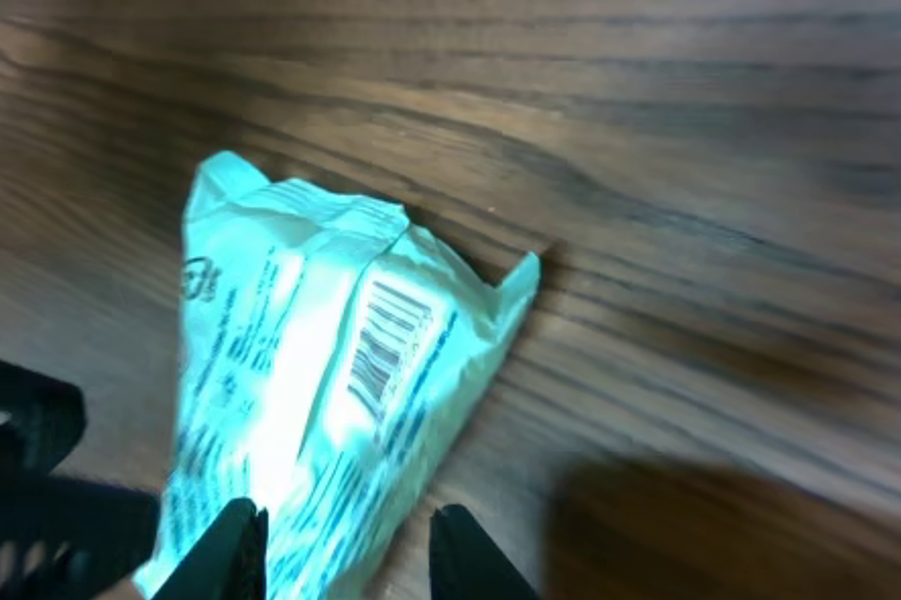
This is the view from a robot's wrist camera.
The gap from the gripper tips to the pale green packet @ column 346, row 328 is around 3.9 centimetres.
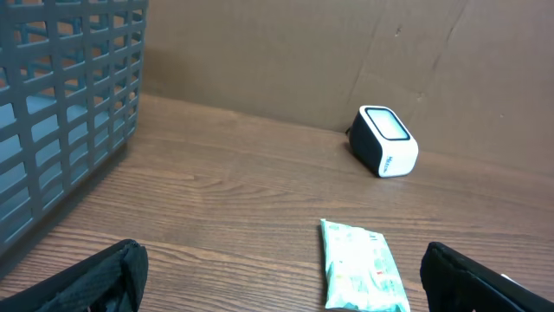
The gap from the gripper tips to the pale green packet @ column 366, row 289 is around 20.3 centimetres.
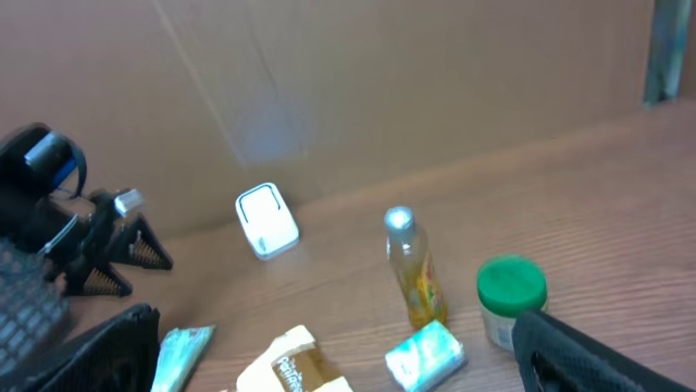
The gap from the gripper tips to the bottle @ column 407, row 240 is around 28.7 centimetres.
